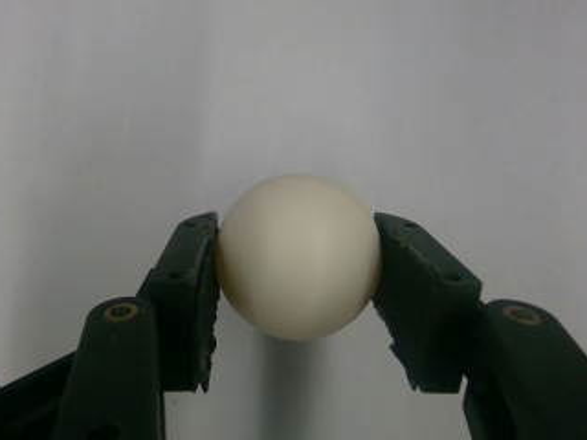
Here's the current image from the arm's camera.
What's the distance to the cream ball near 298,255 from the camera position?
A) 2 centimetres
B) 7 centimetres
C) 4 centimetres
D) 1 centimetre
B
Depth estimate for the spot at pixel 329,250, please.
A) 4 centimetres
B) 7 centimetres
B
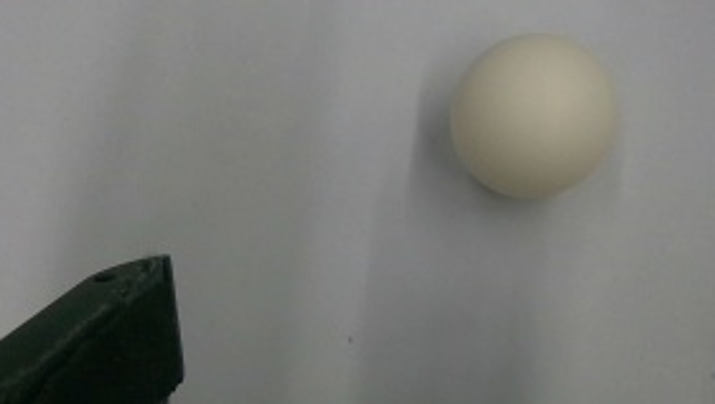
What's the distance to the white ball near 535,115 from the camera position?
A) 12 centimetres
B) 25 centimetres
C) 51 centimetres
A
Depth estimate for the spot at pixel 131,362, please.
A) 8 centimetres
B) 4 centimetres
A
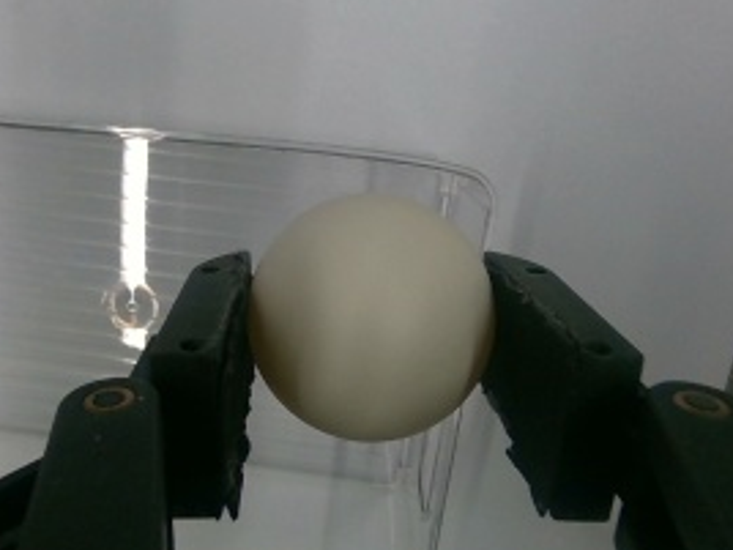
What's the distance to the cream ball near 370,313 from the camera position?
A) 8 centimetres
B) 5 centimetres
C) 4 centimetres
A
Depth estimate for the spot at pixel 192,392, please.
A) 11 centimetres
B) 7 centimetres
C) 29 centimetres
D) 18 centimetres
B
